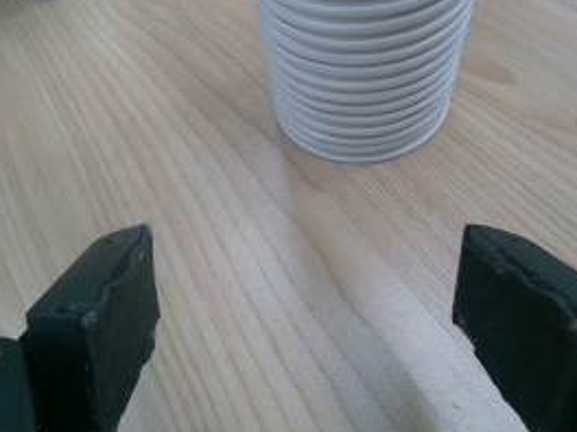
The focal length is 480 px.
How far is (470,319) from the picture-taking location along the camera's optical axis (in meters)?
0.10

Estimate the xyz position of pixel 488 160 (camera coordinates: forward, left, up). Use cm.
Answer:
(18.0, -7.4, 2.1)

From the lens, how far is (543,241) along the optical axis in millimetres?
159

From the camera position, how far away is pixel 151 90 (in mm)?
222

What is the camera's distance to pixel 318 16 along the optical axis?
0.14m

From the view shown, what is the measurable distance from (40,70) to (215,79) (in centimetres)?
9.7

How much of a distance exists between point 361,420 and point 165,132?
14.1 cm

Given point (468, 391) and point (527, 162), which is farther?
point (527, 162)

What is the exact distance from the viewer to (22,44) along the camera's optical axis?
10.04 inches

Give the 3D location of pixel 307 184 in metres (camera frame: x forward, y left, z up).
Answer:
(0.182, -0.007, 0.012)

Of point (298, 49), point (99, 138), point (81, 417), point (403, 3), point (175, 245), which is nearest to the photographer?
point (81, 417)

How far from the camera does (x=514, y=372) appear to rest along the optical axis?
84 mm

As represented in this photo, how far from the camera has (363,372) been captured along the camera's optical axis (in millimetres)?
142

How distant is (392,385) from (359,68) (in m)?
0.10

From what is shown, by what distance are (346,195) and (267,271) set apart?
0.04 m

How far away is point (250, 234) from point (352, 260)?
0.125 ft

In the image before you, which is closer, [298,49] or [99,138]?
[298,49]

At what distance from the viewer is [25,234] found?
18.4 centimetres

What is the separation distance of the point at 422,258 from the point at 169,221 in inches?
3.67

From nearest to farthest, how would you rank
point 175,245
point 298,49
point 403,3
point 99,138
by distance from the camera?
point 403,3 < point 298,49 < point 175,245 < point 99,138

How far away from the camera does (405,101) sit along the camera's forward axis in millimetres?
164

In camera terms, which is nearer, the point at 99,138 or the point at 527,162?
the point at 527,162

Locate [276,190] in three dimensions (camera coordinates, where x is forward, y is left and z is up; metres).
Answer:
(0.182, 0.005, 0.009)
